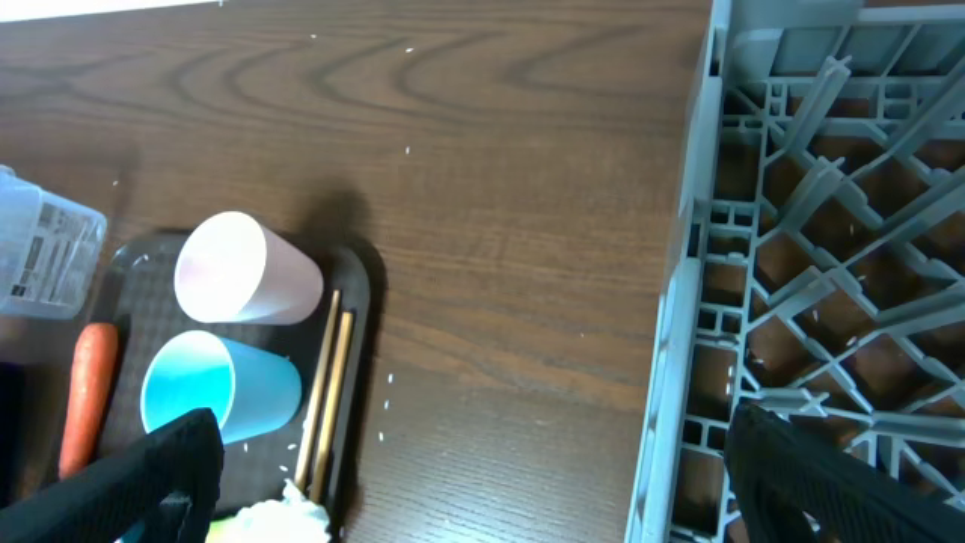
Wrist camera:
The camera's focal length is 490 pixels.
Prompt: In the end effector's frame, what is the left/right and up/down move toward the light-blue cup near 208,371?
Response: The gripper should go 7.7 inches left and 5.6 inches down.

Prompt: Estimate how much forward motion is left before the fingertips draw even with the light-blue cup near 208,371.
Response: Around 8.4 inches to go.

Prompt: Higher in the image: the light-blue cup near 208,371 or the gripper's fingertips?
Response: In the image, the light-blue cup near 208,371 appears higher than the gripper's fingertips.

